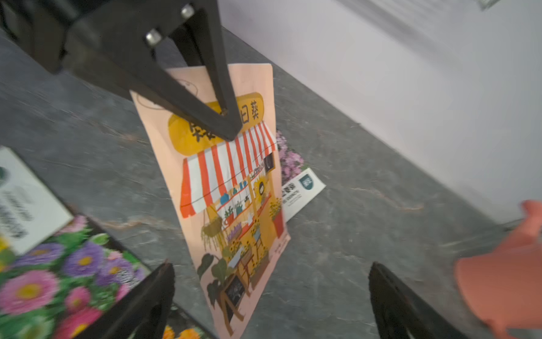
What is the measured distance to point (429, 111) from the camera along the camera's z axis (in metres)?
0.412

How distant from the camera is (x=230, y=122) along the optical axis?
121 millimetres

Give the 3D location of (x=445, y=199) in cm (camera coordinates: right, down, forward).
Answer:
(39.7, 6.3, 47.2)

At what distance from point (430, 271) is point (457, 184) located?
0.784 ft

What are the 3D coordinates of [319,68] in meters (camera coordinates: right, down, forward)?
(0.110, -0.214, 0.456)

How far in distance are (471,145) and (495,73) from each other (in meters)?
0.132

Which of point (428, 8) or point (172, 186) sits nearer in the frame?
point (172, 186)

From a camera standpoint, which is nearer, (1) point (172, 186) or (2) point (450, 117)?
(1) point (172, 186)

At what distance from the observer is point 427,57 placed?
0.366 m

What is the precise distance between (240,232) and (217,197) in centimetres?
3.8

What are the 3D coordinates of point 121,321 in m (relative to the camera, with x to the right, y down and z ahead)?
(-0.049, 0.046, 0.068)

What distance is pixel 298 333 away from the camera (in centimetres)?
23.4

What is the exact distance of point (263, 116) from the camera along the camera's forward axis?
0.175m

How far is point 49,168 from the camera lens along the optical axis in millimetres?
224

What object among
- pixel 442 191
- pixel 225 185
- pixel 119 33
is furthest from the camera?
pixel 442 191

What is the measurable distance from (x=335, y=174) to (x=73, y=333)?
0.370 m

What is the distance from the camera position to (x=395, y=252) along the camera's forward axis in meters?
0.342

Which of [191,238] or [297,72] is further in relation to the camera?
[297,72]

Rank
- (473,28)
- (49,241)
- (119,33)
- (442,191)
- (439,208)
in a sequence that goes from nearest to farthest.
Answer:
(119,33)
(49,241)
(473,28)
(439,208)
(442,191)

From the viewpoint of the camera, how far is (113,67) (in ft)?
0.218

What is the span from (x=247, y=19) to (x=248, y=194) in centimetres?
46.8

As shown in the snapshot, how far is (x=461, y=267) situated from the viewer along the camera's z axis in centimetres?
36.5
